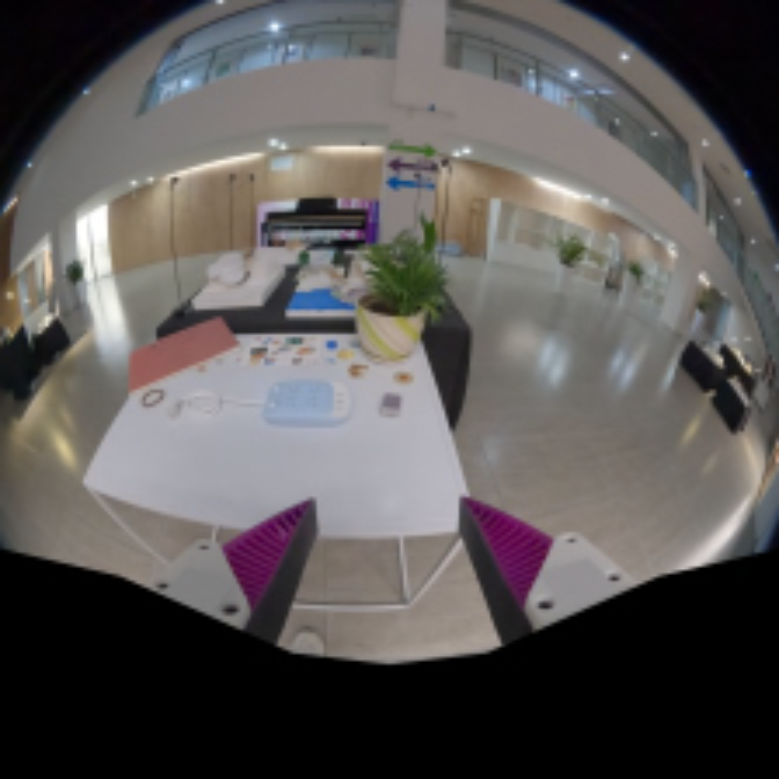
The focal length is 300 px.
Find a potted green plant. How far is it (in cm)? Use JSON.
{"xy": [408, 279], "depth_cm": 65.9}
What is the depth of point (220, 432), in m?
0.549
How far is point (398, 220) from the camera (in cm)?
345.9
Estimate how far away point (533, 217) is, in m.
5.017
